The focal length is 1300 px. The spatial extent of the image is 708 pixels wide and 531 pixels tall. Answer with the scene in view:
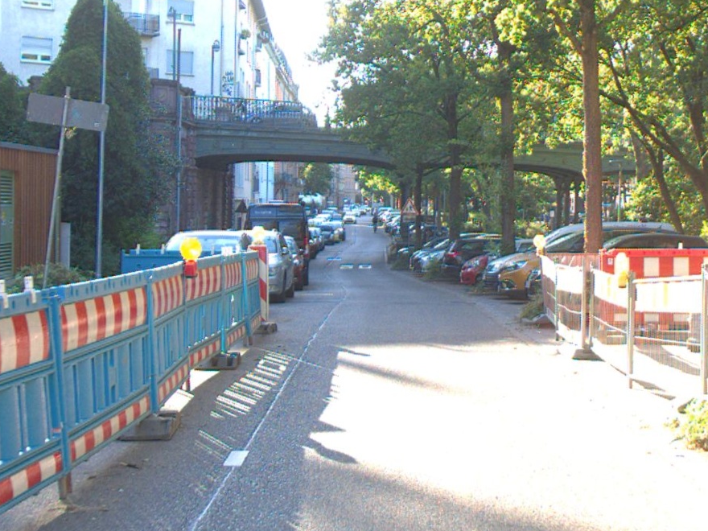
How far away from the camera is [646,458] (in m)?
8.46

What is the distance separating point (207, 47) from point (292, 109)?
48.5 ft

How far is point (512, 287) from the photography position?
28.4 m

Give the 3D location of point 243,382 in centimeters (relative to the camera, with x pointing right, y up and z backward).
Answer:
(-100, -101, -1191)

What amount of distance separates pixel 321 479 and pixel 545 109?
1755 inches

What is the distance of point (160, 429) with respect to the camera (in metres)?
8.99

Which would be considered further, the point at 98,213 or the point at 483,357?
the point at 98,213

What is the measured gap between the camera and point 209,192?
223 feet

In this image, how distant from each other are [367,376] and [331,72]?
107ft

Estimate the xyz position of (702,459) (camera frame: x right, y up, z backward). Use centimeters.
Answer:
(229, -121, -848)

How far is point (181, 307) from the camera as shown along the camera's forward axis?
11.1 meters

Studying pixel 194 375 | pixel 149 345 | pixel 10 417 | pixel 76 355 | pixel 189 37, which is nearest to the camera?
pixel 10 417

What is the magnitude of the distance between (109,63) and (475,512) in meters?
32.2

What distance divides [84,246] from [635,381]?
85.3 feet

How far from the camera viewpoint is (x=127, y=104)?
37.6 metres

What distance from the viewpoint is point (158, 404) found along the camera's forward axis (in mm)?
9459

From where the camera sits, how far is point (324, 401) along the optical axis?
10.8 metres

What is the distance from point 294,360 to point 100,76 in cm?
2371

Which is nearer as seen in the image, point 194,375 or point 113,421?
point 113,421

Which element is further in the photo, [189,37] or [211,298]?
[189,37]

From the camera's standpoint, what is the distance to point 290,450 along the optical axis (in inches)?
334

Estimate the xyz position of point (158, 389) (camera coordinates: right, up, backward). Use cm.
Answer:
(-140, -85, -945)

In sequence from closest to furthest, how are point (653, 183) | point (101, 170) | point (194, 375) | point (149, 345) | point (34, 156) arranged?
point (149, 345)
point (194, 375)
point (34, 156)
point (101, 170)
point (653, 183)
